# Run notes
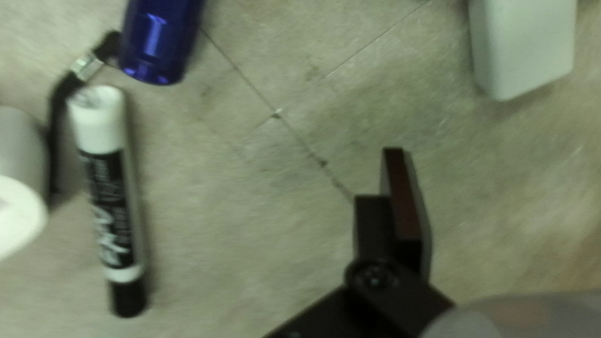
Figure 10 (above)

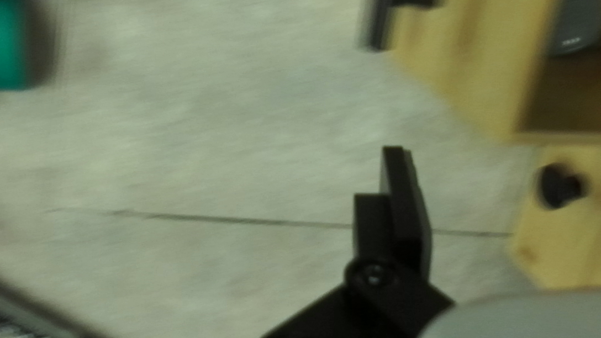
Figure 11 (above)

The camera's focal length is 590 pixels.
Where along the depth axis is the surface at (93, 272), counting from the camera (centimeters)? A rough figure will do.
38 cm.
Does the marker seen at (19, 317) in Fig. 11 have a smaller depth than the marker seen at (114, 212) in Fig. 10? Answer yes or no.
No.
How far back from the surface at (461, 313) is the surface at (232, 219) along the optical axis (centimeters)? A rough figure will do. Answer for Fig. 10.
20 cm.
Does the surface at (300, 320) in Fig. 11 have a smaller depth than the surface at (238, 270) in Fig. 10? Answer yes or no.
Yes.
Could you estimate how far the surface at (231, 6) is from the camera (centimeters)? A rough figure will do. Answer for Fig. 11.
32 cm.
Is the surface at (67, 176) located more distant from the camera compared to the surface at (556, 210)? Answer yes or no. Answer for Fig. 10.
No.
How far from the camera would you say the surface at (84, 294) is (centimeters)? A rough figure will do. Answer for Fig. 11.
38 cm.
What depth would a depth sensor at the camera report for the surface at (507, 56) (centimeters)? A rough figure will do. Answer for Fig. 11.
22 cm.
